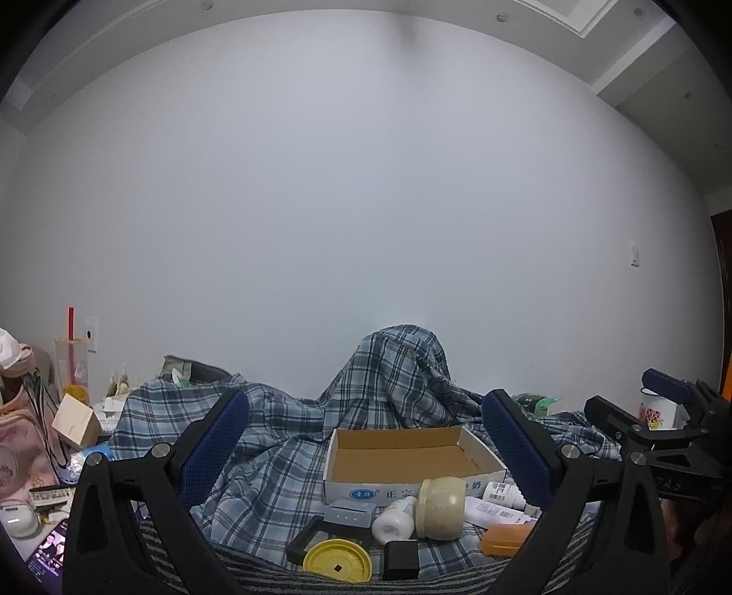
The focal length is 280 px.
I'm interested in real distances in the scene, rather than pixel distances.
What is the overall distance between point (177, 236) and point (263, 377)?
1.508 ft

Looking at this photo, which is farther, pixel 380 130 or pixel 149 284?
pixel 380 130

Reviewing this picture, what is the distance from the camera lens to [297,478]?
347 millimetres

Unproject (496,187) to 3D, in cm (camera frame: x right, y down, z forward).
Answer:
(39.8, -37.1, 73.9)

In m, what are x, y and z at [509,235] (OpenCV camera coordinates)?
(0.424, -0.219, 0.737)

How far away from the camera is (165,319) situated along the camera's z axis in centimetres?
62.7

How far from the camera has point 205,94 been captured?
2.151ft

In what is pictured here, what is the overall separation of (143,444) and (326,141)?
0.813m

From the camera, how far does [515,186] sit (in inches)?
29.42

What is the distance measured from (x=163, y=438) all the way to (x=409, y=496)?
1.141ft

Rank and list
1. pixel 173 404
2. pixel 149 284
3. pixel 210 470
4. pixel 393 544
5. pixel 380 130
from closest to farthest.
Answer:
pixel 210 470 → pixel 393 544 → pixel 173 404 → pixel 149 284 → pixel 380 130

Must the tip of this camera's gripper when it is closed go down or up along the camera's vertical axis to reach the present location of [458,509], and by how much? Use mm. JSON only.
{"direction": "down", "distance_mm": 155}

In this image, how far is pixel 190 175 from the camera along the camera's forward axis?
647 millimetres

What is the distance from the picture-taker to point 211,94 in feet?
2.159

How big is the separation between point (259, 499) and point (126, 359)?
67.9 cm

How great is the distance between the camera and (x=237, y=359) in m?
0.645

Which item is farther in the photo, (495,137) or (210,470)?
(495,137)

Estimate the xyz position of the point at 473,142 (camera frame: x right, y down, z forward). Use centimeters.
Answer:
(34.4, -53.3, 73.7)

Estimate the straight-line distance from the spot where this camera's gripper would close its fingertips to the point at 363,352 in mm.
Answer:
392

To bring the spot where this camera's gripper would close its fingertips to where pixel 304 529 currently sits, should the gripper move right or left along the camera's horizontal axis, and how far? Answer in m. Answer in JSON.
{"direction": "left", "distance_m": 0.063}

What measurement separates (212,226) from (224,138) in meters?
0.294

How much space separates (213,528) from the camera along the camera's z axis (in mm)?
184

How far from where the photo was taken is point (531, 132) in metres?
0.765

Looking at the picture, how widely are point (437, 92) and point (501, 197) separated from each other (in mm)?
436

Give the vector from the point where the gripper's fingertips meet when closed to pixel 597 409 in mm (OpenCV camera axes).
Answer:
(153, 32, -1)

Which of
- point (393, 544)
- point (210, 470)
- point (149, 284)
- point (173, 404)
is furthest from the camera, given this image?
point (149, 284)

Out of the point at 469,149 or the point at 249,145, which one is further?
the point at 469,149
